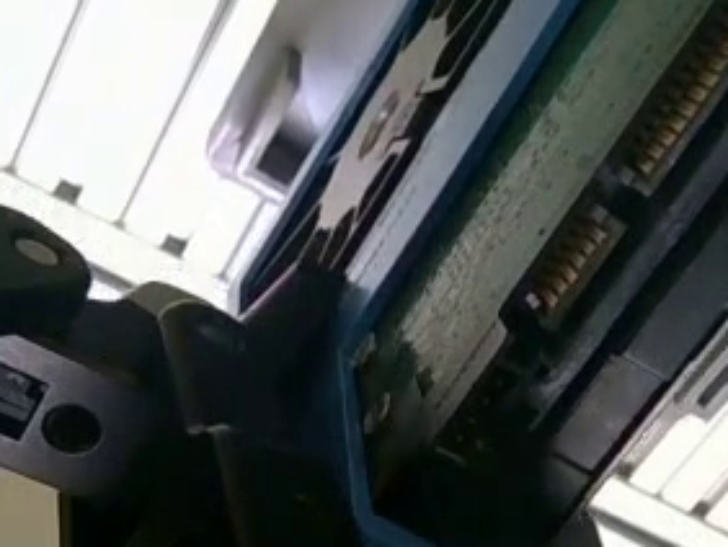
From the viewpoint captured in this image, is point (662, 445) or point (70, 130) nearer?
point (70, 130)

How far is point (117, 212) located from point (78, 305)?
26.3cm

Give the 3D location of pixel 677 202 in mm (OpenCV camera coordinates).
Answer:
(33, -7, 110)

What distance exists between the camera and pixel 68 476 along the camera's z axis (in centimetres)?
10.6

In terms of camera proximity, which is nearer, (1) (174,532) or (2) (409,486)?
(1) (174,532)

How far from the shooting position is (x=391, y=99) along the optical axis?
0.600 feet

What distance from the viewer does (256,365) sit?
0.125 metres

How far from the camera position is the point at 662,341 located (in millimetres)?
113

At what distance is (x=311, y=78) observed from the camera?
34.6cm

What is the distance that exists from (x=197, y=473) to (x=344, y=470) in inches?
0.90

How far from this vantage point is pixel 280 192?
0.359 meters

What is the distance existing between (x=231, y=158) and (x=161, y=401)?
25.4 centimetres

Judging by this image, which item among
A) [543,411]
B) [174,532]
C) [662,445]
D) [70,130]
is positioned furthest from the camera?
[662,445]

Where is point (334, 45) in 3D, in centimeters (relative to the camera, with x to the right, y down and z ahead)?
(-1.0, -7.3, 34.0)

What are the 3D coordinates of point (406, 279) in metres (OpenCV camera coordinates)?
(0.005, 0.001, 0.133)

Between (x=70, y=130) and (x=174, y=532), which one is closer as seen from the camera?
(x=174, y=532)

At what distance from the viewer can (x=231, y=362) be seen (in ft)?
0.396

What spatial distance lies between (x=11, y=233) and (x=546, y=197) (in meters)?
0.059

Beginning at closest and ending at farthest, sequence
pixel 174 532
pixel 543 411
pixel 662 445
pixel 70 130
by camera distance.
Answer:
1. pixel 174 532
2. pixel 543 411
3. pixel 70 130
4. pixel 662 445

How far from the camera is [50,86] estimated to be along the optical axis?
35.0 cm

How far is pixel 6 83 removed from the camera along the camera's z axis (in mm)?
350

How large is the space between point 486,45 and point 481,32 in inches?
0.51
